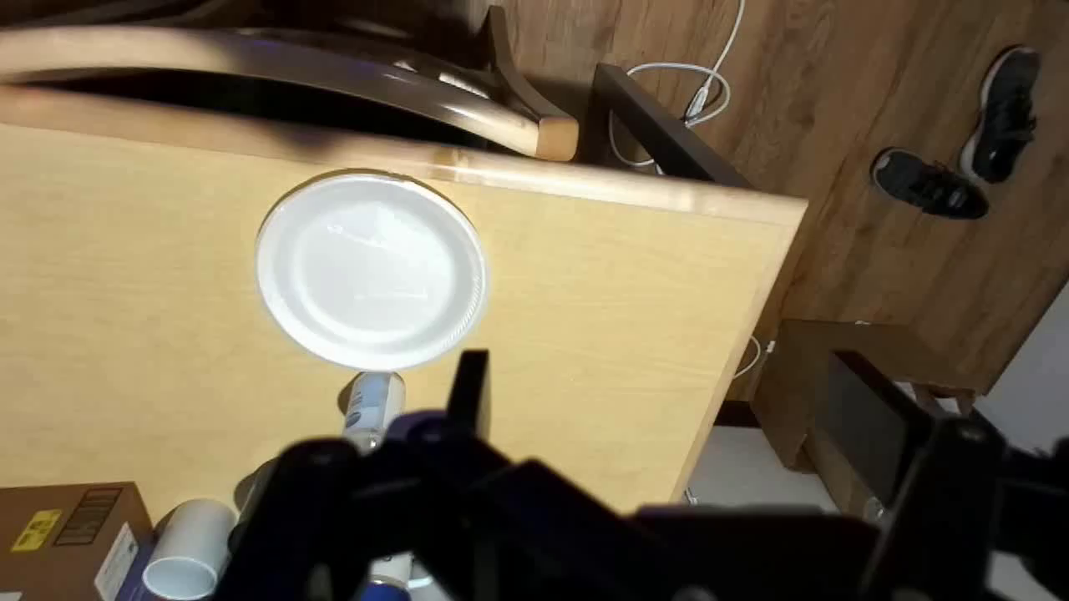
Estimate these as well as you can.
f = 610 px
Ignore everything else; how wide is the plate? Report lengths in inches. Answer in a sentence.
I'd say 8.8 in.
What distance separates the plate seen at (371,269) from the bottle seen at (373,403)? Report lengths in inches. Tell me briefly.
About 5.4 in.
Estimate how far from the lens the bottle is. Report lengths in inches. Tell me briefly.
Roughly 24.6 in from the viewpoint.
